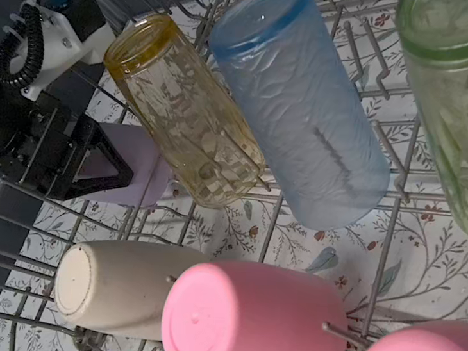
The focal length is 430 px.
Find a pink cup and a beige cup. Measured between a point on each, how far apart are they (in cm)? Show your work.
Pink cup: at (246, 339), depth ~ 21.1 cm
Beige cup: at (113, 277), depth ~ 29.3 cm
Gap in the image plane ~ 10.2 cm
Depth gap = 29.3 - 21.1 = 8.2 cm
Straight-line distance = sqrt(gap in the image plane**2 + depth gap**2) = sqrt(10.2**2 + 8.2**2) = 13.1 cm
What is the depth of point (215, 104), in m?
0.340
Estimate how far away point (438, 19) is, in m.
0.166
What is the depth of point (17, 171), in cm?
31.6
